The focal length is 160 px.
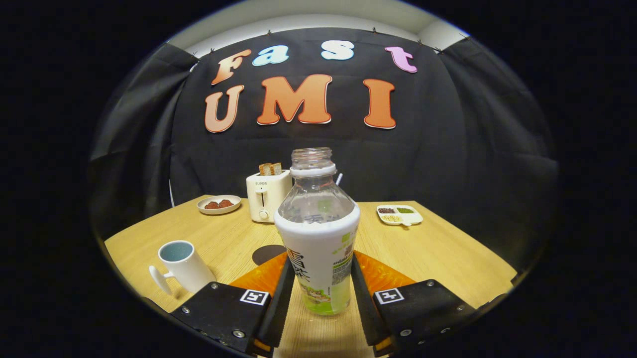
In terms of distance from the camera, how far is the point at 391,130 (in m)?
0.61

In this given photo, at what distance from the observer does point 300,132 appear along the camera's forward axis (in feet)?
2.12

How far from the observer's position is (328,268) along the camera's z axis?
3.91 inches

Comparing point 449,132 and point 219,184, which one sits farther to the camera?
point 219,184

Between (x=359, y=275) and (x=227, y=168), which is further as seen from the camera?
(x=227, y=168)

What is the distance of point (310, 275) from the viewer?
0.10 metres

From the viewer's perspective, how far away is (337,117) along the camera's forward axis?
620 mm

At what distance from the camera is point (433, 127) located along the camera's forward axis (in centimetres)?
58.6

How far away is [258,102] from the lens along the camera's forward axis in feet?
2.06

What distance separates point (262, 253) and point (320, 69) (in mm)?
844

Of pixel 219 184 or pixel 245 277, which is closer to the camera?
pixel 245 277

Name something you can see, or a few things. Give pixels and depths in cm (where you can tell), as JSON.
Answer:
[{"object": "cream-coloured toaster", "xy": [266, 197], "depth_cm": 42.2}, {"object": "dark round coaster", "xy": [266, 253], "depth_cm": 30.3}, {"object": "white divided dish", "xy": [399, 214], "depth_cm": 46.4}, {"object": "small round plate", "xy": [219, 205]}, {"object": "light wooden table", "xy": [448, 253], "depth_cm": 26.2}, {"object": "white ceramic mug", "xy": [182, 266]}]

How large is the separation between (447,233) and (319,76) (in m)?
0.84

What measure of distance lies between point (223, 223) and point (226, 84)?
85.5 centimetres

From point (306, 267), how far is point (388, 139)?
66.3 cm

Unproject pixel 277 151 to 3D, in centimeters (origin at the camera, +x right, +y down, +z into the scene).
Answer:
(-19.5, -16.8, 67.3)

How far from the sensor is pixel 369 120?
61.3 centimetres

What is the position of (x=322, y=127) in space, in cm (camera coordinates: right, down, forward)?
(0.0, -27.3, 63.4)
